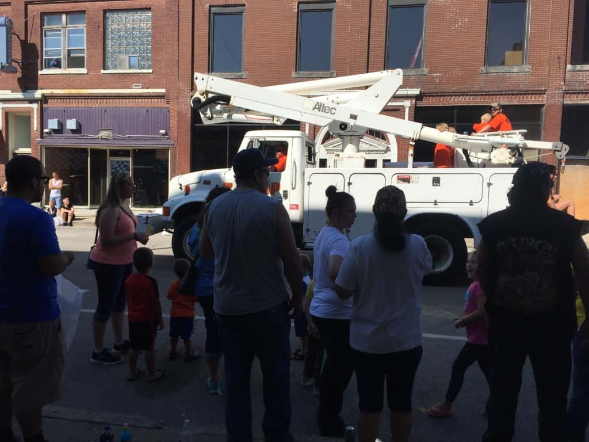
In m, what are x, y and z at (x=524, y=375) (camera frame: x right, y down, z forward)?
(2.15, 1.44, 4.52)

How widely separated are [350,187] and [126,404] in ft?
17.4

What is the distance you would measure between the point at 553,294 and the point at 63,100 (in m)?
20.1

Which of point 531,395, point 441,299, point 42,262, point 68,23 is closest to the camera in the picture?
point 42,262

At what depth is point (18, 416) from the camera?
8.86 feet

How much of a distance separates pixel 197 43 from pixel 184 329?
15311 millimetres

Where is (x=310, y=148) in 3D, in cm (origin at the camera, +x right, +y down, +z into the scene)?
(31, -142, 949)

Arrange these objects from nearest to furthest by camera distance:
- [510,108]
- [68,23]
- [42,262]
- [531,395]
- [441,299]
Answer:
[42,262], [531,395], [441,299], [510,108], [68,23]

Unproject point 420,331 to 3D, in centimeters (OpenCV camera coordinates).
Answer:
(74, 65, 282)

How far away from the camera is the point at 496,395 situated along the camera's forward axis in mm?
2662

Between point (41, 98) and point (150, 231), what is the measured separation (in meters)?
16.2

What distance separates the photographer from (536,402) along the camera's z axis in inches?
158

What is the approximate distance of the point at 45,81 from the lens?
749 inches

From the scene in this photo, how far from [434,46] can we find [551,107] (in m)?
4.20

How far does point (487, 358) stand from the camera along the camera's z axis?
361cm

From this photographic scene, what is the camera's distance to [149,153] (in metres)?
18.7

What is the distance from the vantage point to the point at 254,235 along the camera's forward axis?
2.68m

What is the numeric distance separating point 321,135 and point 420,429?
6.94 m

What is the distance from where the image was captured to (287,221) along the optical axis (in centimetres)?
274

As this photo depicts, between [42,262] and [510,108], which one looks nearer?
[42,262]

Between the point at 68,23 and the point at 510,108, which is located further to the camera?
the point at 68,23

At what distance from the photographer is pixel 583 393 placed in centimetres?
284

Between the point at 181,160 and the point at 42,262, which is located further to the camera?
the point at 181,160
